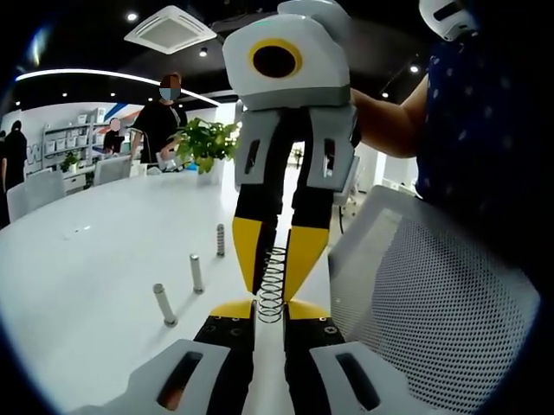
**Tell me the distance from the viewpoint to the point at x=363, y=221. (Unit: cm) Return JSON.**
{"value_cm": 30.3}

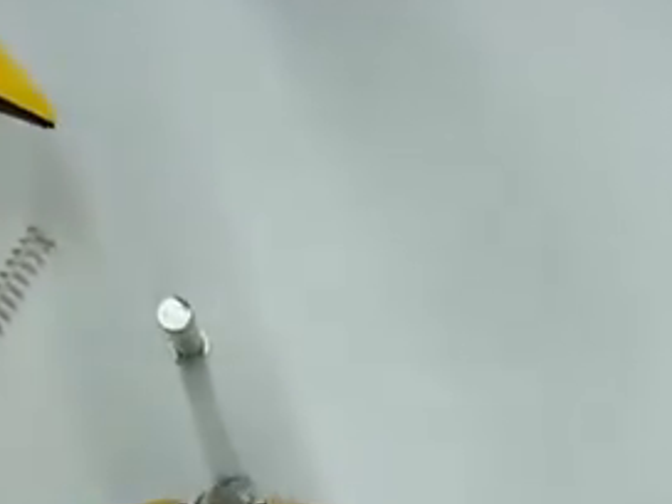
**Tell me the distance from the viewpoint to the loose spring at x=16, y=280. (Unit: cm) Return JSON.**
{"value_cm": 20.9}

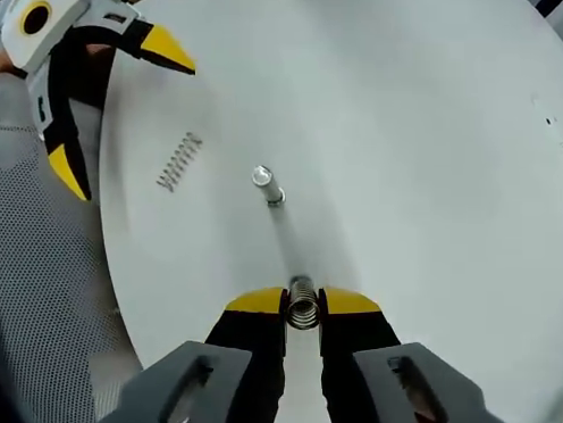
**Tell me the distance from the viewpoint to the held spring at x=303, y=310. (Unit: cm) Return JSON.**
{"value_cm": 11.2}

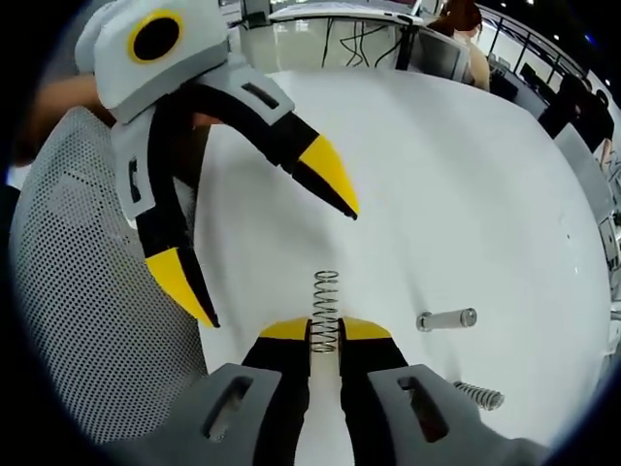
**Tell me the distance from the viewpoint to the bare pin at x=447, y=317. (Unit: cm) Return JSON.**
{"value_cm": 10.3}

